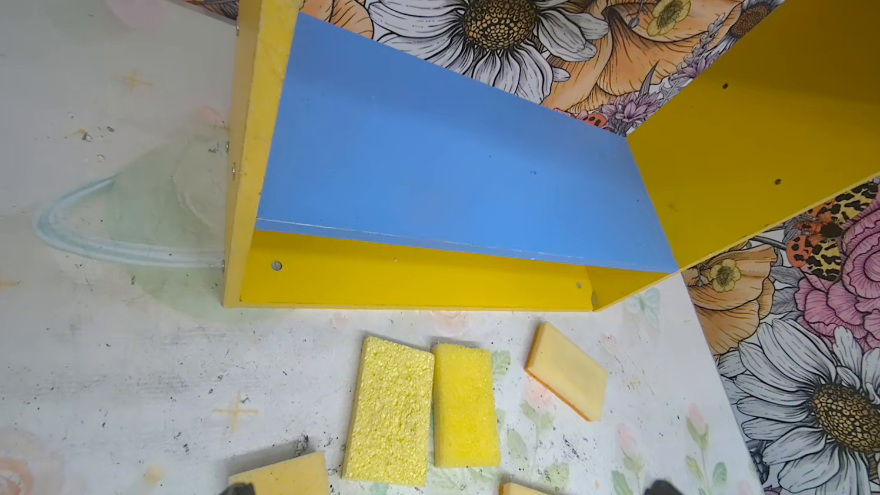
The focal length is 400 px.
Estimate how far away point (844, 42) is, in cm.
37.7
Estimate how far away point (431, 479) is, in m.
0.389
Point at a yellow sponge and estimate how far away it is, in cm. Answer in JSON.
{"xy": [389, 432], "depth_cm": 37.0}
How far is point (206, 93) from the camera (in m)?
0.427
